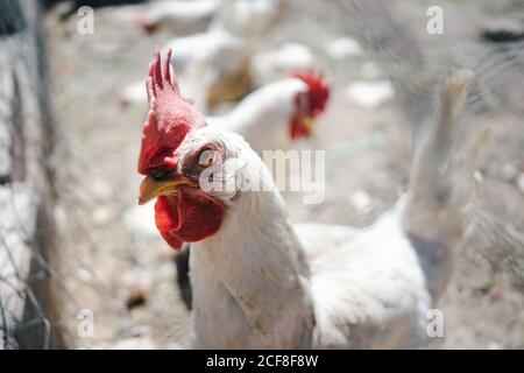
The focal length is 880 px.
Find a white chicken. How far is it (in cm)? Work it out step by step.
Pixel: (290, 257)
Opposite edges: (141, 194), (448, 275)
Span in pixels = √((448 − 141)² + (275 − 194)²) = 318 px
True span ≈ 21.0 cm
Distance from the camera = focal length × true span / span in pixels = 880 × 21.0 / 318 = 58.1 cm
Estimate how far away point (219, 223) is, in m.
0.528
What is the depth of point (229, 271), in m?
0.551
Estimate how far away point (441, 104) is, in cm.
61.4
